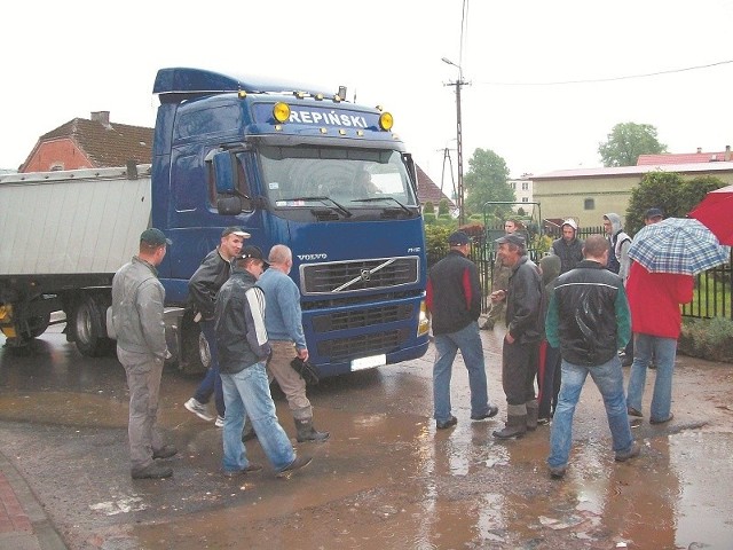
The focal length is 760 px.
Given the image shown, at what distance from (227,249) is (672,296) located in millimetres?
3934

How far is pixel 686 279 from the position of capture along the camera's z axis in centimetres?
652

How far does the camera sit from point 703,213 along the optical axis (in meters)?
9.05

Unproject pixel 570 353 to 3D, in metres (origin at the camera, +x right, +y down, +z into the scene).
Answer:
(1.46, 0.56, 5.46)

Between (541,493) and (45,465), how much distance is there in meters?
4.06

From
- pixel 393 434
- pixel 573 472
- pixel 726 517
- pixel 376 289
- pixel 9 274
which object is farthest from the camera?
pixel 9 274

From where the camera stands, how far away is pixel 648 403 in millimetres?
7355

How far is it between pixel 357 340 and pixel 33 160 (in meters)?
42.8

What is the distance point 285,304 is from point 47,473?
7.76 feet

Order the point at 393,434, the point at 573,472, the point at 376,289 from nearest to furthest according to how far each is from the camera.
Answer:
1. the point at 573,472
2. the point at 393,434
3. the point at 376,289

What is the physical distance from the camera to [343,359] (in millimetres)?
7969

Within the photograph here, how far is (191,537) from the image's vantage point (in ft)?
15.4

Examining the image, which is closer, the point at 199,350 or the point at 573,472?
the point at 573,472

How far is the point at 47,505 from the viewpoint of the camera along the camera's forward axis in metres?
5.41

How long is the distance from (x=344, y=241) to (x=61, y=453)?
327 centimetres

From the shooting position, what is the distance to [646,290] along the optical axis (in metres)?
6.55

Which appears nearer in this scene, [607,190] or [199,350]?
[199,350]

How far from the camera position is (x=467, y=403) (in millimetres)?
7777

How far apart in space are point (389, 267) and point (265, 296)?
2.26m

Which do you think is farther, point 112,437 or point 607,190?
point 607,190

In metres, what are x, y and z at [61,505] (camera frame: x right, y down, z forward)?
(-2.15, 1.63, 5.39)

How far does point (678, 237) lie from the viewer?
6.32 metres

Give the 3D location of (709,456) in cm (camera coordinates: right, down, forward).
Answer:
(260, 138, 580)
